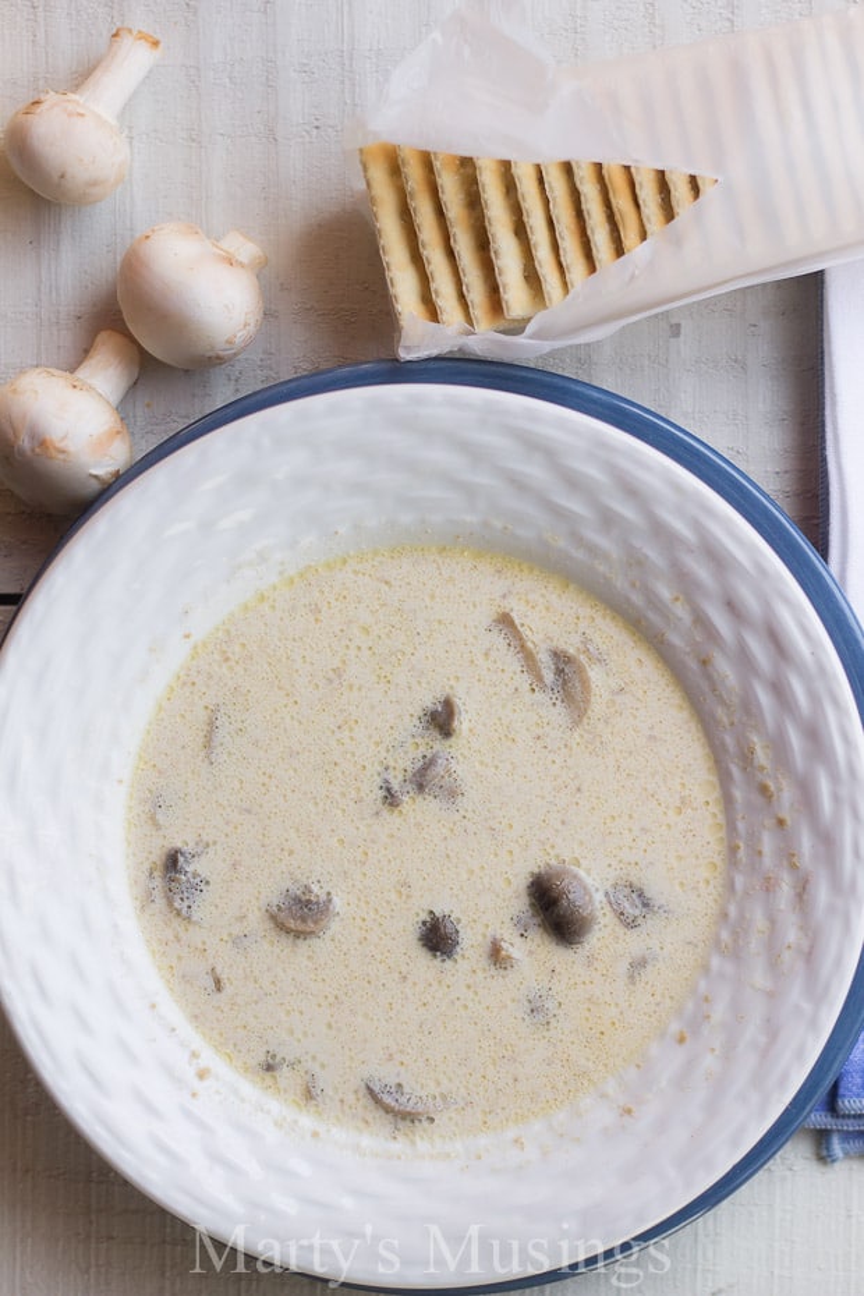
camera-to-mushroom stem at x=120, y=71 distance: 49.8 cm
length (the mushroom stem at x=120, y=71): 2.6 cm
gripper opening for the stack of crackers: 4.7 cm
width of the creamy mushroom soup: 16.4 cm
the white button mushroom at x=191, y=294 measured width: 4.2 cm
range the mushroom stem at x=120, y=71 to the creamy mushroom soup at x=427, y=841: 23.6 cm
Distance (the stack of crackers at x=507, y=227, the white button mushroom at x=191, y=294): 8.9 cm
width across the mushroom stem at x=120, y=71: 1.3 cm
